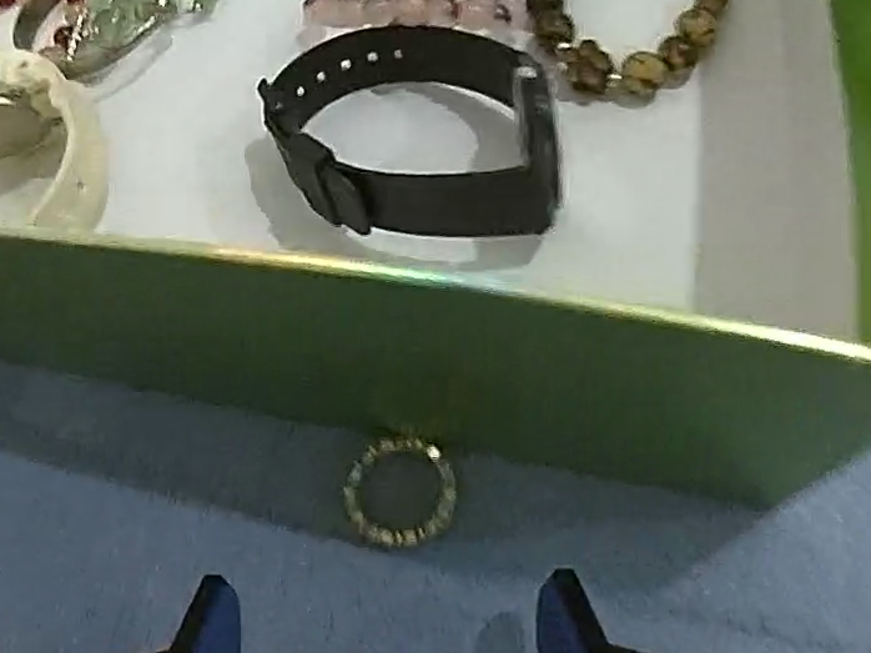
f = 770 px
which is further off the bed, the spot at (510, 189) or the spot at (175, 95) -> spot at (510, 189)
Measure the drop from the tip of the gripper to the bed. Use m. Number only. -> 0.019
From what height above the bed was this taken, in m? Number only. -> 0.152
